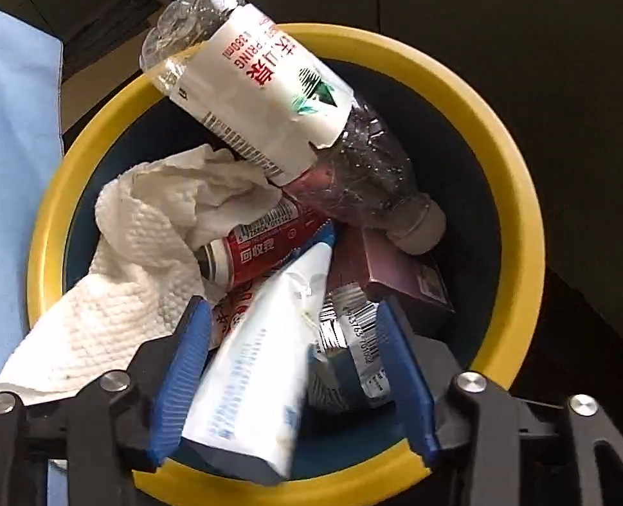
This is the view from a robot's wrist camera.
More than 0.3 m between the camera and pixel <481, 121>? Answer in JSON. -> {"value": false}
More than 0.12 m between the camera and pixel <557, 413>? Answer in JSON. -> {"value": false}
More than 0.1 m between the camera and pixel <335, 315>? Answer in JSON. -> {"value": true}
